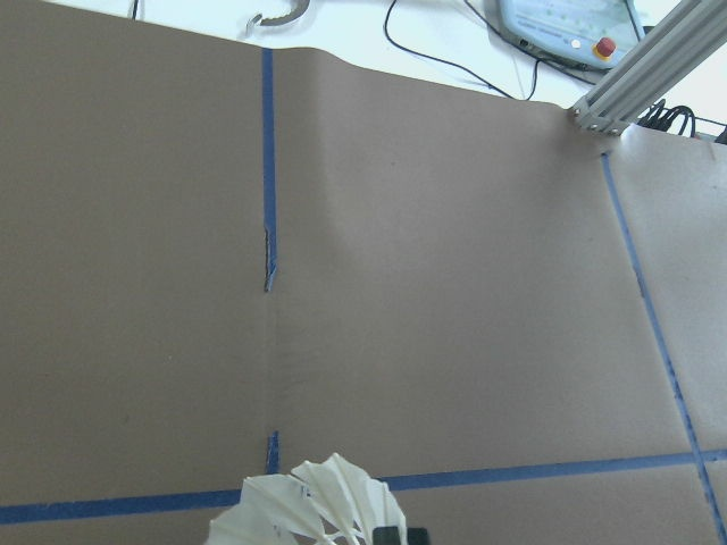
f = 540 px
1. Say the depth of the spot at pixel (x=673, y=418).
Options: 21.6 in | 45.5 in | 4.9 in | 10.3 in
21.6 in
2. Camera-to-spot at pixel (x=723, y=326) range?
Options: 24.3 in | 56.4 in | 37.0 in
24.3 in
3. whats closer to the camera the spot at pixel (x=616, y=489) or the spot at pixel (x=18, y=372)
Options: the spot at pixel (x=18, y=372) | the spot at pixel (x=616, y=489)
the spot at pixel (x=18, y=372)
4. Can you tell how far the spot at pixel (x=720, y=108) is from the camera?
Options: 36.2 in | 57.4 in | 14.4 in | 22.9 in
36.2 in
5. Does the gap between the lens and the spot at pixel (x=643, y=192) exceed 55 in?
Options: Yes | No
No
